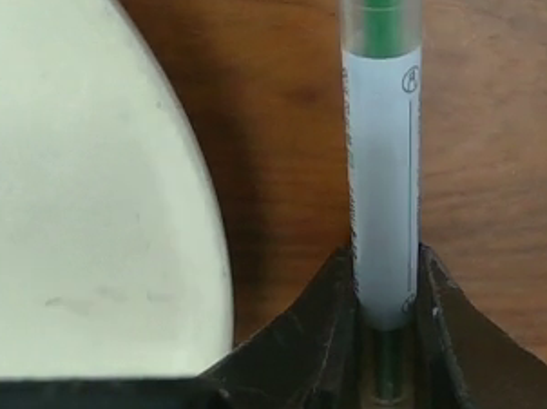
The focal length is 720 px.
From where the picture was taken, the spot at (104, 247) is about 13.8 centimetres away.
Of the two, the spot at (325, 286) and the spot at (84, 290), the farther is the spot at (84, 290).
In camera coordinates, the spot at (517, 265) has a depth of 15.6 centimetres.
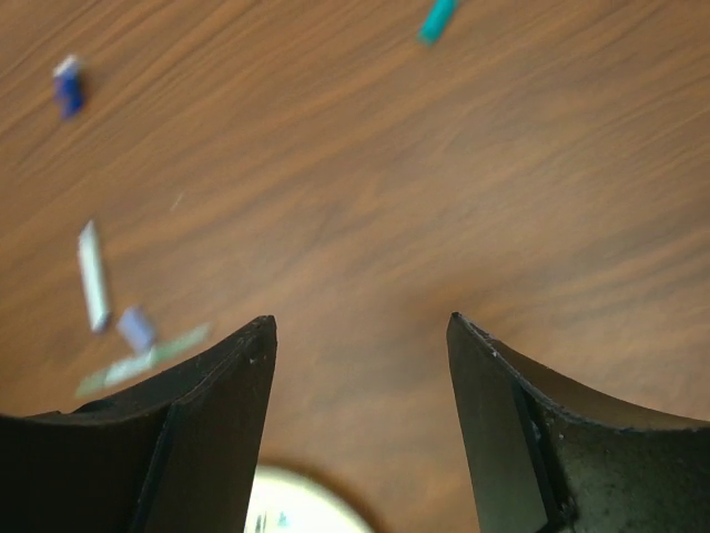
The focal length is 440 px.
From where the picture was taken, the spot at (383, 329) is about 30.4 centimetres away.
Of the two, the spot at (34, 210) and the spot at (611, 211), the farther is the spot at (34, 210).
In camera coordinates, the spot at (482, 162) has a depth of 28.1 centimetres.
